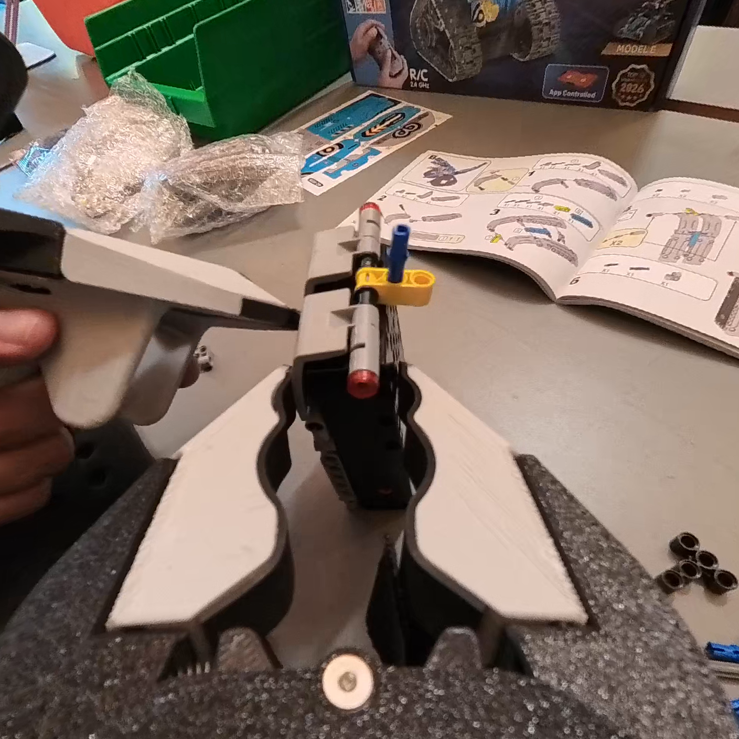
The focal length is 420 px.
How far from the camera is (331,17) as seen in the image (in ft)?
1.673

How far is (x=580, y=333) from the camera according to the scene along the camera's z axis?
25.1 centimetres

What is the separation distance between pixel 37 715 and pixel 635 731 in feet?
0.238

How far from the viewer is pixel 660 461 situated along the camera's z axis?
195 millimetres

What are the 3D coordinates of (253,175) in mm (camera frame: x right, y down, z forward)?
(-92, -149, 349)

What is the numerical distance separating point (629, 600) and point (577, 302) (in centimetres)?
22.6

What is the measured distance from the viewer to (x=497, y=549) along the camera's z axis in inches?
2.77

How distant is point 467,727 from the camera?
0.044 metres

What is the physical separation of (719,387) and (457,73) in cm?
39.9

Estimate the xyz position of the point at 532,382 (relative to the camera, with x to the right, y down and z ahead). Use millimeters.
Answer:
(88, 9, 233)

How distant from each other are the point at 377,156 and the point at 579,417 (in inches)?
12.45

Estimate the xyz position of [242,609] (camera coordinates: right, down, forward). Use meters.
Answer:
(-0.020, 0.038, 0.062)

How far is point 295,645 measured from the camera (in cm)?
16.3

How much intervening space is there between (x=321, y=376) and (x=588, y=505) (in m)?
0.141

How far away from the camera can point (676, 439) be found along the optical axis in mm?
201

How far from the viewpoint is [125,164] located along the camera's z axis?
0.412m

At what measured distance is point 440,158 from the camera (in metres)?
0.395

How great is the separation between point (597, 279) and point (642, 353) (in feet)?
0.170
